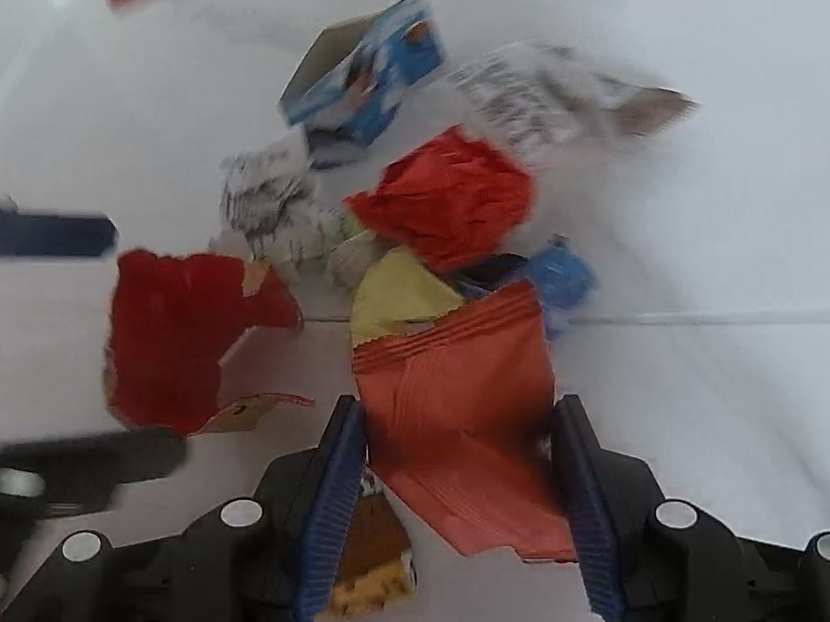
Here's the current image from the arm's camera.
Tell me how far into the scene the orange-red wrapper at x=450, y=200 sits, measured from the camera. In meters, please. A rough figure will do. Roughly 0.19 m from the viewpoint.
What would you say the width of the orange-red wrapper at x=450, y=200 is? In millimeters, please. Close to 52 mm.
